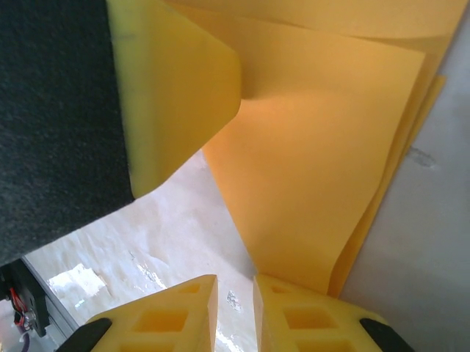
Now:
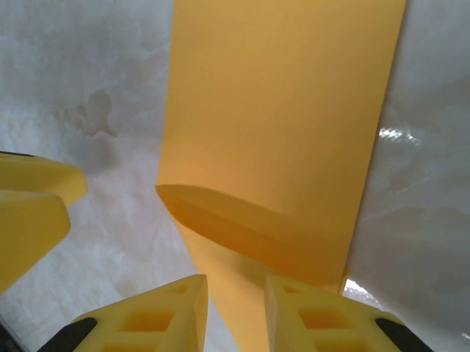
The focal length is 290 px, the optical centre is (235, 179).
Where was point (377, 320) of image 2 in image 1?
on the gripper
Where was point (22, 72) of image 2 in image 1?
out of view
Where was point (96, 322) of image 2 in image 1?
on the gripper
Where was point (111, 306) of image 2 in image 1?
on the gripper
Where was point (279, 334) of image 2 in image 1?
on the gripper
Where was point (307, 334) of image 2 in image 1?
on the gripper
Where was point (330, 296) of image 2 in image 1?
on the gripper
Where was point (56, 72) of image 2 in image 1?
out of view
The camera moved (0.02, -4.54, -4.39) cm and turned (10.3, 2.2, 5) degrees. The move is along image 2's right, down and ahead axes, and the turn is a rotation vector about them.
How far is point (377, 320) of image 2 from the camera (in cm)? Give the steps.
Match in image 1: it moves with the camera, so can't triangulate
Depth by eye ~ 6.2 cm
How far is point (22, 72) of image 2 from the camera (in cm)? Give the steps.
Match in image 1: out of view, so can't triangulate
Depth by eye ~ 22.9 cm
